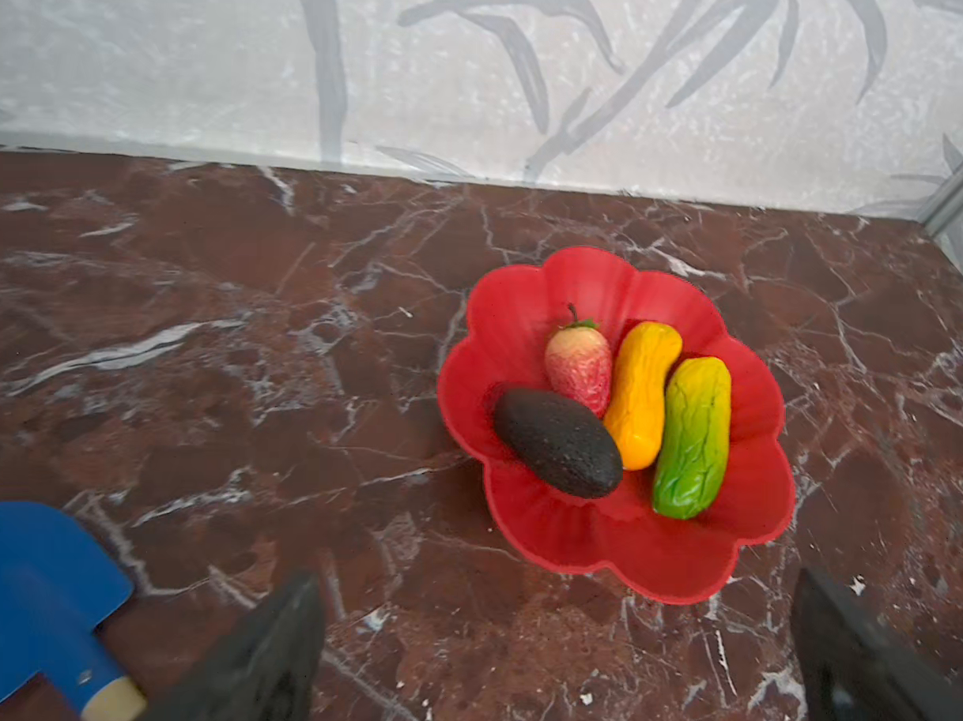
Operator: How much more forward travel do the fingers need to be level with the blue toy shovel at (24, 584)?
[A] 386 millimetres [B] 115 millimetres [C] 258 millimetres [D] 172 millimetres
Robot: [B] 115 millimetres
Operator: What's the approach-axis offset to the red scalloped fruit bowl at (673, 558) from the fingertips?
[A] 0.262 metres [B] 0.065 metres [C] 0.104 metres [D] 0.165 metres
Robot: [D] 0.165 metres
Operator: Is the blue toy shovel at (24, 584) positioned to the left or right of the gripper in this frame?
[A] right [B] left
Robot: [B] left
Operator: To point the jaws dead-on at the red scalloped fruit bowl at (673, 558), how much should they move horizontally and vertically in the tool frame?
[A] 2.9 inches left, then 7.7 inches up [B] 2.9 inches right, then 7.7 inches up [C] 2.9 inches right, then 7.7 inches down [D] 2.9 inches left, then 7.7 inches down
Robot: [C] 2.9 inches right, then 7.7 inches down
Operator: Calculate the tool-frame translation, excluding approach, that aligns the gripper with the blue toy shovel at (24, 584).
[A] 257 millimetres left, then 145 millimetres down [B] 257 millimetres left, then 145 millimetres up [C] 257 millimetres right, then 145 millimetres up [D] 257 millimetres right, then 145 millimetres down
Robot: [A] 257 millimetres left, then 145 millimetres down
